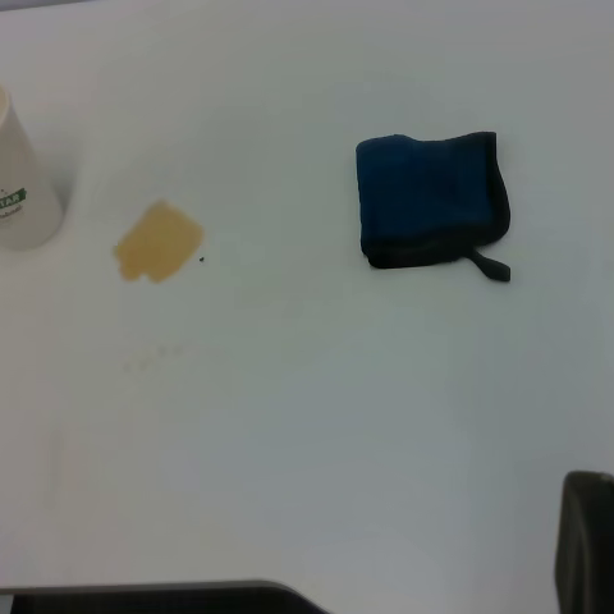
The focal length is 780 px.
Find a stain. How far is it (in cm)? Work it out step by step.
Pixel: (165, 237)
Endpoints: (128, 280), (185, 214)
Apparent span = √((185 − 128)² + (280 − 214)²) = 87 px
Physical span ≈ 6.9 cm
Distance = focal length × physical span ÷ apparent span = 780 × 6.9 ÷ 87 = 61.9 cm
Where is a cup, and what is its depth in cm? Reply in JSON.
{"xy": [3, 191], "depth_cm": 55.0}
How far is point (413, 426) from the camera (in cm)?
49.9
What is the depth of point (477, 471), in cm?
47.9
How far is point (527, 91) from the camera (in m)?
0.641
